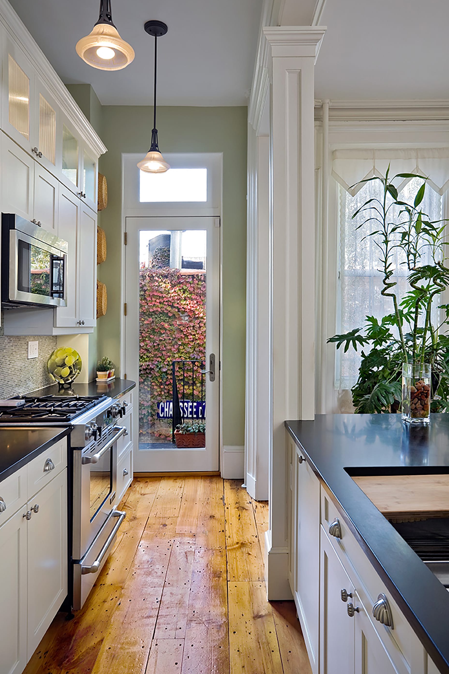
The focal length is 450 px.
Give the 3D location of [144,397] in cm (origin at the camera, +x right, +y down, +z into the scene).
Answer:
(-68, 52, 386)

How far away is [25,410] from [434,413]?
6.42ft

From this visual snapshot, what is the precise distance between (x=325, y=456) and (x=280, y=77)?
1733 mm

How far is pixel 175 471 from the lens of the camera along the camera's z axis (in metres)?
3.86

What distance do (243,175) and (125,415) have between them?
84.8 inches

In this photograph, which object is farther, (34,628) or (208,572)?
(208,572)

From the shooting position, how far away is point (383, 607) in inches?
31.6

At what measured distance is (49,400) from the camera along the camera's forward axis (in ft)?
8.06

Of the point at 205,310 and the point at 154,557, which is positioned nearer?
the point at 154,557

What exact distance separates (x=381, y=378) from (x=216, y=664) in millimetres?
1882

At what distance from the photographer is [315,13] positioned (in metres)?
2.10

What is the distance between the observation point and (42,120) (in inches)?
93.9

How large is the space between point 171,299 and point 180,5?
6.61 feet

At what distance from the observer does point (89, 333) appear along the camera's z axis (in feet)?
10.5

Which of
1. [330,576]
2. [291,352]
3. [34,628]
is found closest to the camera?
[330,576]

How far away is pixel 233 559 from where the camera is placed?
2.48 m

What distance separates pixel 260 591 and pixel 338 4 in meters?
3.13

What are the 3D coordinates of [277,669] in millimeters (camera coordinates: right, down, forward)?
(196, 1231, 1671)

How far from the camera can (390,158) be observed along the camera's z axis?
3569 millimetres

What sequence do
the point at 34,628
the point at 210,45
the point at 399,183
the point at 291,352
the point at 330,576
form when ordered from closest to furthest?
the point at 330,576 < the point at 34,628 < the point at 291,352 < the point at 210,45 < the point at 399,183

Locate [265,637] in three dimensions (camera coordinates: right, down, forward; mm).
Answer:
(166, 1231, 1847)

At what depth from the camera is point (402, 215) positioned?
11.8ft

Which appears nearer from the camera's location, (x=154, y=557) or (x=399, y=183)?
(x=154, y=557)
